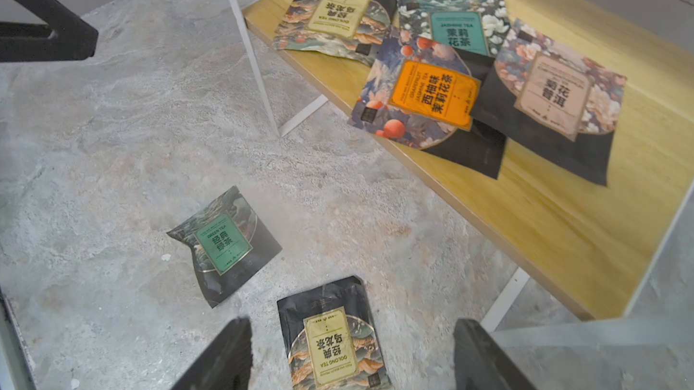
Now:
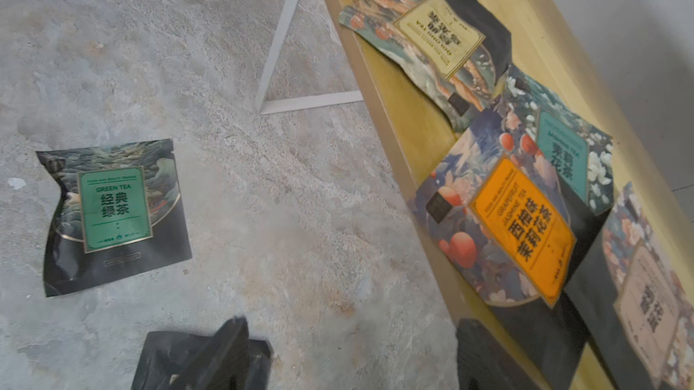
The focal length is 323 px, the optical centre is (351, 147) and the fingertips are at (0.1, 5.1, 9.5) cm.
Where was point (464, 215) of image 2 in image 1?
[387, 110]
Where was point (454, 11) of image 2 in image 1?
out of view
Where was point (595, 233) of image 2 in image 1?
[489, 69]
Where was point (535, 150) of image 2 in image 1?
[431, 43]
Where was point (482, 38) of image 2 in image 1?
out of view
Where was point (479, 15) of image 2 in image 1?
out of view
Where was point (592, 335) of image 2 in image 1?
[502, 132]
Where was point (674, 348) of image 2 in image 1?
[587, 108]
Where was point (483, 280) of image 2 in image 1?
[413, 138]
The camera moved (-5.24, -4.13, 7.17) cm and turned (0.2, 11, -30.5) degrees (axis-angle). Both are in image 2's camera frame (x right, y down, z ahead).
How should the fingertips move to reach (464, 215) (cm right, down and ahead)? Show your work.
In image 1: (387, 110)
Lens distortion: small
With the camera's turn undone = (387, 110) rotated by (-0.2, -11, 30.5) degrees = (341, 119)
Disparity in x = 341 - 464 = -123 px
Pixels from centre = 341 - 351 = -10 px
Depth = (focal length × move right - pixels from centre × move ahead) / disparity = (323 × (-5.24) - (-10) × 7.17) / (-123) = (-1692.52 - (-71.7)) / (-123) = -1620.82 / (-123) = 13.2 cm
Right of the camera ≈ 4.6 cm
Down from the camera ≈ 2.6 cm
Offset = (right, down, depth) - fingertips = (4.6, 2.6, 13.2) - (0.1, 5.1, 9.5) = (4.5, -2.5, 3.7) cm
Between the fingers? no
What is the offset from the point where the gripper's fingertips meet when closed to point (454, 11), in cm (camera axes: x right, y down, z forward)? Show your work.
In image 1: out of view, so can't triangulate
Estimated depth ≈ 18.7 cm
Right of the camera ≈ 6.0 cm
Down from the camera ≈ -7.4 cm
Offset = (right, down, depth) - fingertips = (6.0, -7.4, 18.7) - (0.1, 5.1, 9.5) = (5.9, -12.5, 9.2) cm
Between the fingers? no
